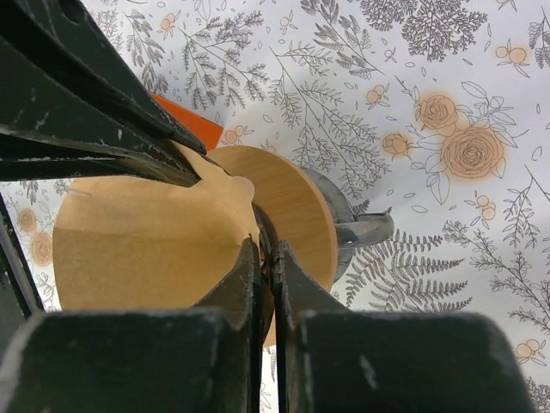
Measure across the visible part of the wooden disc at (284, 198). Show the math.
Physical span ≈ 8.3 cm
Edge pixels: (241, 146), (337, 260)
Apparent span = √((337 - 241)² + (260 - 146)²) = 149 px
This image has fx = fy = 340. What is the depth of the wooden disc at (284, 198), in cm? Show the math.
Distance from the camera = focal length × physical span / apparent span = 340 × 8.3 / 149 = 18.9 cm
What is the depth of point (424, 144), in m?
0.269
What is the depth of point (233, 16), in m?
0.316
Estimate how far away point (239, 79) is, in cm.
31.5
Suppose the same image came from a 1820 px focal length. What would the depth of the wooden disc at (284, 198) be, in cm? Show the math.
Distance from the camera = focal length × physical span / apparent span = 1820 × 8.3 / 149 = 101.4 cm
